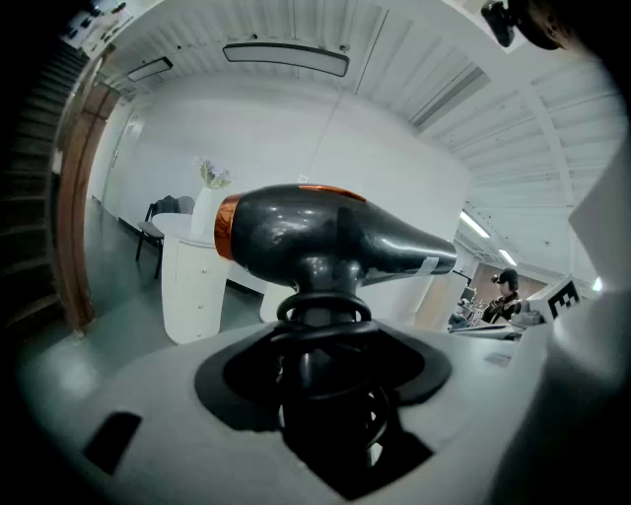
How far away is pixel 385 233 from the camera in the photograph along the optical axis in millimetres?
104

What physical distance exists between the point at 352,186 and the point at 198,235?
1.340 meters

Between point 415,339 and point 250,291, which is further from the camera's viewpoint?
point 250,291

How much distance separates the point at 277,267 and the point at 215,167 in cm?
68.5

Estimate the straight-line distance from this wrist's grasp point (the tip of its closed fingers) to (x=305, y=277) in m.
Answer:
0.042

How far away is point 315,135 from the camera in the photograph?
1298mm

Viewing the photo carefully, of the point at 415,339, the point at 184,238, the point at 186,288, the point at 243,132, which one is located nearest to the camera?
the point at 415,339

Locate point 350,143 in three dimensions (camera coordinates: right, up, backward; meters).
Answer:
(0.332, 1.106, -1.321)

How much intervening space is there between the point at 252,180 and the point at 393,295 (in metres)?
2.015

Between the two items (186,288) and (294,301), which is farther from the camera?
(186,288)

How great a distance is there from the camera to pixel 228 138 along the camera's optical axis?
126.0 centimetres

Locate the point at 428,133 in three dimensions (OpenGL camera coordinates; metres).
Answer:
(1.268, 1.352, -1.209)

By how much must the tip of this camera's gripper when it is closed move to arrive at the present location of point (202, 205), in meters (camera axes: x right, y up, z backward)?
(-0.516, 0.252, -0.434)

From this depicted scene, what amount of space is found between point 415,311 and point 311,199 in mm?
2187

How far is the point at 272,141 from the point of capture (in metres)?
1.295

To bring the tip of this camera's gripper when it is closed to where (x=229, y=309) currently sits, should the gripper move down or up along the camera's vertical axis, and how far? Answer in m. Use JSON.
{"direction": "down", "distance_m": 0.473}

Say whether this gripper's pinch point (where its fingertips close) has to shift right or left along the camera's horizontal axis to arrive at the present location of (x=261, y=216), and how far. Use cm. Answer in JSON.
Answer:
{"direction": "left", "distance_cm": 4.6}

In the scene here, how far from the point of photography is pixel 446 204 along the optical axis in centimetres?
144.9

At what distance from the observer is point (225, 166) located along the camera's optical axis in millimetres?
1317

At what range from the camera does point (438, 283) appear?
1.218 metres

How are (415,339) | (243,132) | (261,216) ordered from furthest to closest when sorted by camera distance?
(243,132)
(261,216)
(415,339)

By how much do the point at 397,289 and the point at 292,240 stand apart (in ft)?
6.073

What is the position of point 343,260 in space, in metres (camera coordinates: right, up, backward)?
(0.017, -0.007, -0.099)

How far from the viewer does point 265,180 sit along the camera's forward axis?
1364 millimetres

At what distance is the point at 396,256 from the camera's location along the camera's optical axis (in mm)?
108

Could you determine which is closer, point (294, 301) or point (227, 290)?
point (294, 301)

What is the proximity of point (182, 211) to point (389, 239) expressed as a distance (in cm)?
203.4
